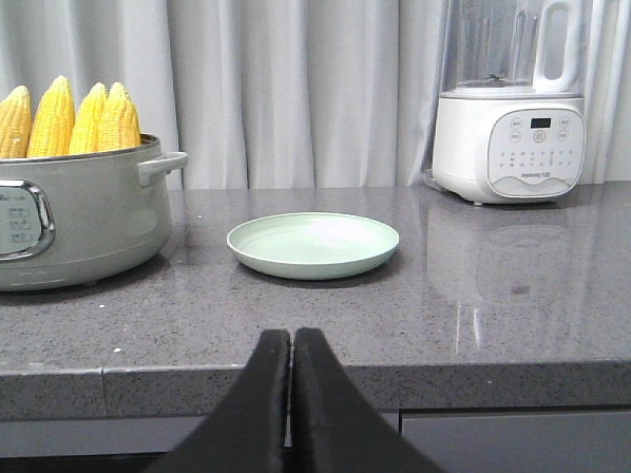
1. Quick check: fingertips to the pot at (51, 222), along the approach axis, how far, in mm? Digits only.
350
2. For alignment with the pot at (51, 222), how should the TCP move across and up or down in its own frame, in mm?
left 214 / down 87
